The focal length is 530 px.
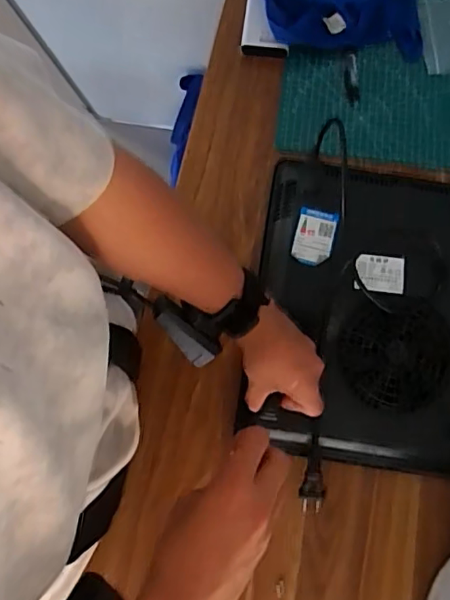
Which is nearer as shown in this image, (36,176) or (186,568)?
(36,176)

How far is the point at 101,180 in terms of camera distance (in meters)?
0.333

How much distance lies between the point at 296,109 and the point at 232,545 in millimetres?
534

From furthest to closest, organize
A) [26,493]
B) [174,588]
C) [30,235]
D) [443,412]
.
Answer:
[443,412] → [174,588] → [26,493] → [30,235]

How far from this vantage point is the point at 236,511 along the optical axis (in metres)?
0.388

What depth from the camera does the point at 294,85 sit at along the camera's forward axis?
27.33 inches

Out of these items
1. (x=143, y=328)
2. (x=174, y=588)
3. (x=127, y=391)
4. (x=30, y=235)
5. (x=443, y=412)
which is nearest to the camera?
(x=30, y=235)

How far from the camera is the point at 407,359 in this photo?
1.898ft

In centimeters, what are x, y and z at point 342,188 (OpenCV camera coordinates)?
(13.9, -13.4, 60.0)

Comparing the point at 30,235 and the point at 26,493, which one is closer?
the point at 30,235

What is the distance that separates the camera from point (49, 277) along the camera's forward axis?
12.67 inches

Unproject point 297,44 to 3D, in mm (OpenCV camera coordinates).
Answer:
(102, -360, 687)

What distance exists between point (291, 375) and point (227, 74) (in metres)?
0.458

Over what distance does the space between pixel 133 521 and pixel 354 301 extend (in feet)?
1.077

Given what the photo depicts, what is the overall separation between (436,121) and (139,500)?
1.926 ft

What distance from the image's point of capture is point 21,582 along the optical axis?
0.349 m

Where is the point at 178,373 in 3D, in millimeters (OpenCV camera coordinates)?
(-51, 78, 639)

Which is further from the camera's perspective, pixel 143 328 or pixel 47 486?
pixel 143 328

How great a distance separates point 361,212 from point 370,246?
4.1 centimetres

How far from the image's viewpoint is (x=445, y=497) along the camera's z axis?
0.653m

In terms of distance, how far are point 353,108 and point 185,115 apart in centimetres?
53.2

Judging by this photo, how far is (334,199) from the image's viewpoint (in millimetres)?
602

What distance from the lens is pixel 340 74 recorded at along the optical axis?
0.684m
